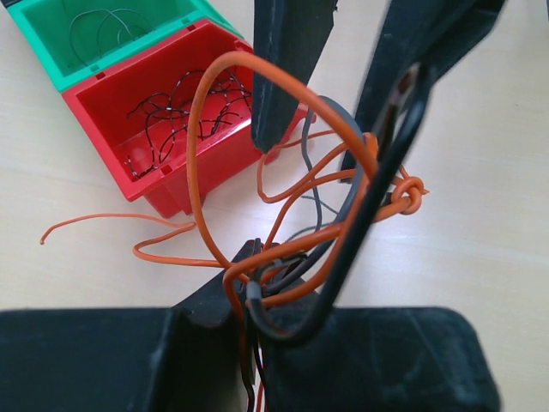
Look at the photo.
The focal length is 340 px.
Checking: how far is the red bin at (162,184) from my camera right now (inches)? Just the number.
9.9
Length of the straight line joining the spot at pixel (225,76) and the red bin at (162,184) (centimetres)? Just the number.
16.3
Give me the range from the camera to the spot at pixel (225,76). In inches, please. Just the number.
13.9
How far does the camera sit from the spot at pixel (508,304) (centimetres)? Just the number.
28.3
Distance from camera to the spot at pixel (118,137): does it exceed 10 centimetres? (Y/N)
Y.
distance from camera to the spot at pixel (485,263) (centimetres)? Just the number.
29.6
